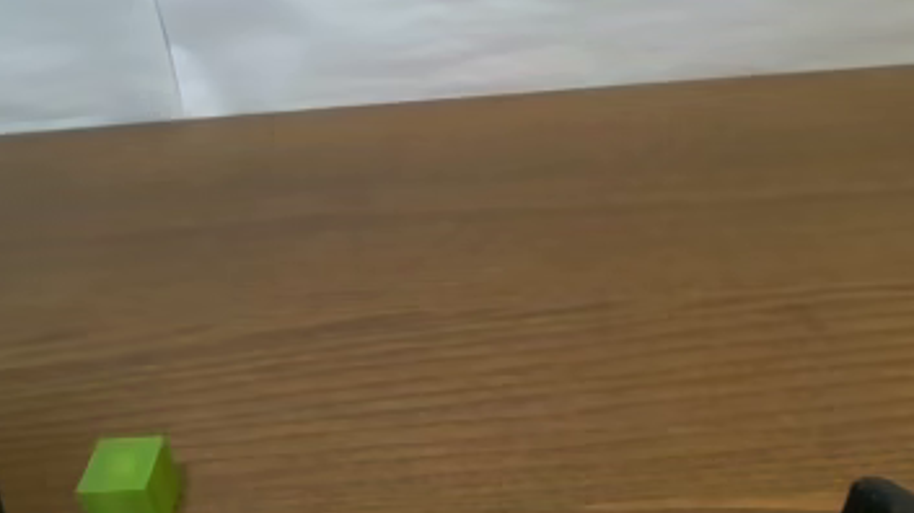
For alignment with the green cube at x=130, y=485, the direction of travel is left.
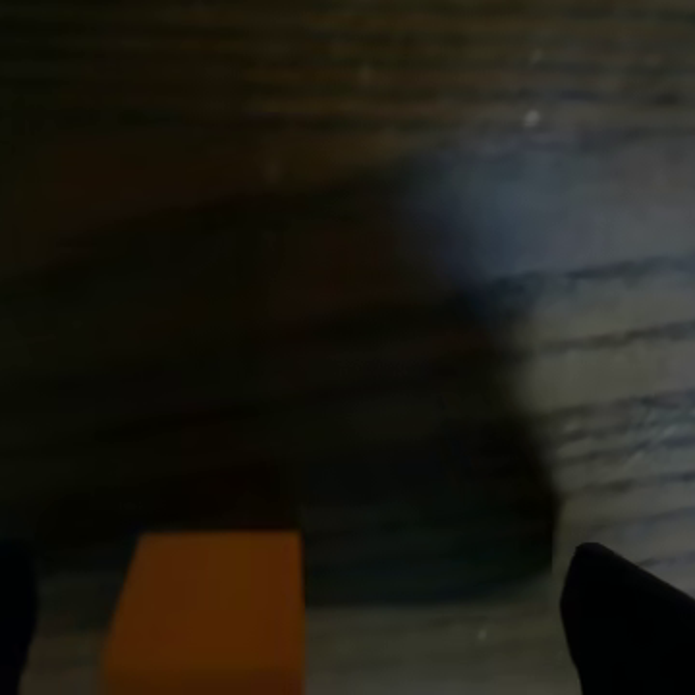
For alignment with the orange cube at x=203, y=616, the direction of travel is left.
